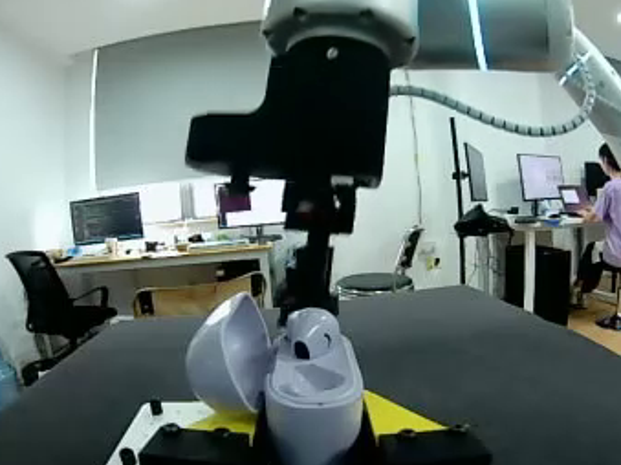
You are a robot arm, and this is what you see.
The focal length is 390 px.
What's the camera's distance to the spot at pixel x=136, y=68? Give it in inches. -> Around 107.3 inches.
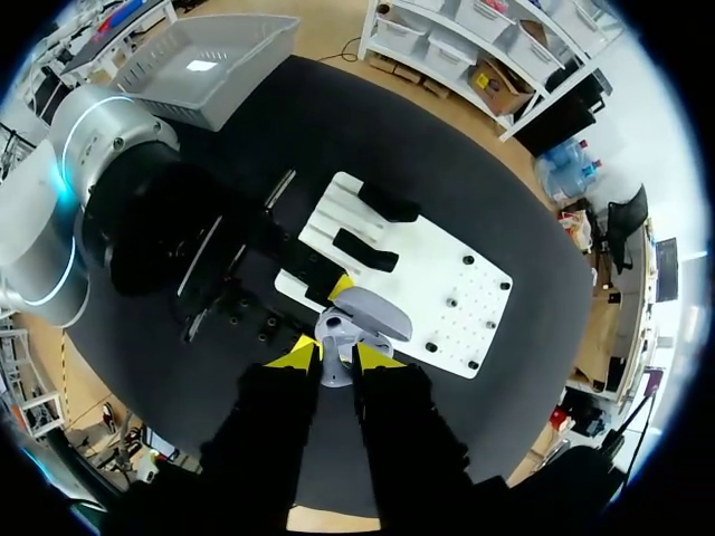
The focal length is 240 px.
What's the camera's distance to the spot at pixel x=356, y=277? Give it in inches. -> Around 10.2 inches.
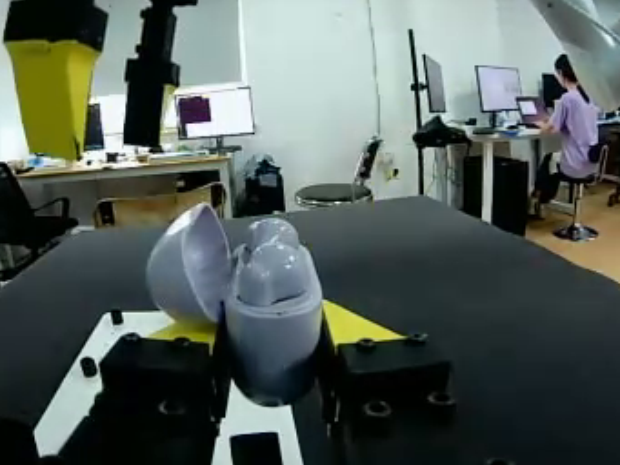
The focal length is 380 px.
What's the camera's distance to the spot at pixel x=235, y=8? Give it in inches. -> Around 96.8 inches.
